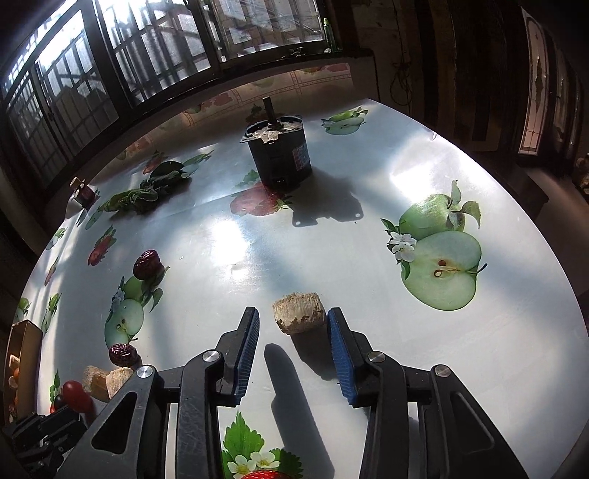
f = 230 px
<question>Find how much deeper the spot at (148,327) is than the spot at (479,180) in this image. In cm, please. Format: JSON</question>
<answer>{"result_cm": 3.3}</answer>
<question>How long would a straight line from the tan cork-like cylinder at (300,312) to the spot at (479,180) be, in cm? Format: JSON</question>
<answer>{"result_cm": 16.0}</answer>
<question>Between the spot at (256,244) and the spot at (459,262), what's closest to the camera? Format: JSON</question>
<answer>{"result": "spot at (459,262)"}</answer>
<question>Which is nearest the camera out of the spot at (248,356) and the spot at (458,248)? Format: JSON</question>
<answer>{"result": "spot at (248,356)"}</answer>
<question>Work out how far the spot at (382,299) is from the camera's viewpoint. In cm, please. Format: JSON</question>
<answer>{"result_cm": 12.7}</answer>
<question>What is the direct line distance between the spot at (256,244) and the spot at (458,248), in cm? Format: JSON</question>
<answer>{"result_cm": 15.2}</answer>
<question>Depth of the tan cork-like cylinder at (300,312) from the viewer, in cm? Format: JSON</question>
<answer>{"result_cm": 10.9}</answer>
